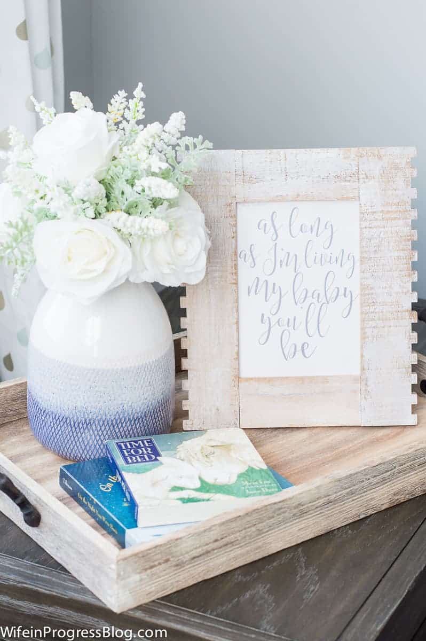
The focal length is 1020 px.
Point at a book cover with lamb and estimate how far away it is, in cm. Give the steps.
Pixel: (189, 474)
Edges: (118, 475), (271, 473)
Size in the image = √((271 - 118)² + (475 - 473)²) = 153 px
True size ≈ 14.3 cm
Depth = focal length × true size / size in the image = 1020 × 14.3 / 153 = 95.3 cm
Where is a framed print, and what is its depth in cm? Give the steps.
Pixel: (302, 289)
Edges: (285, 426), (323, 149)
Size in the image = √((323 - 285)² + (426 - 149)²) = 280 px
True size ≈ 29.3 cm
Depth = focal length × true size / size in the image = 1020 × 29.3 / 280 = 106.7 cm
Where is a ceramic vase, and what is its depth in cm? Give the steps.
Pixel: (99, 370)
Edges: (61, 455), (140, 283)
Size in the image = √((140 - 61)² + (455 - 283)²) = 189 px
True size ≈ 18.7 cm
Depth = focal length × true size / size in the image = 1020 × 18.7 / 189 = 100.9 cm
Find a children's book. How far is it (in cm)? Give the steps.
Pixel: (113, 500)
Edges: (61, 486), (290, 486)
Size in the image = 290 - 61 = 229 px
True size ≈ 21.0 cm
Depth = focal length × true size / size in the image = 1020 × 21.0 / 229 = 93.5 cm
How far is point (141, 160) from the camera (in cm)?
95.4
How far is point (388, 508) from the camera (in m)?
0.994
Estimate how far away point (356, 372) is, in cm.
108.4
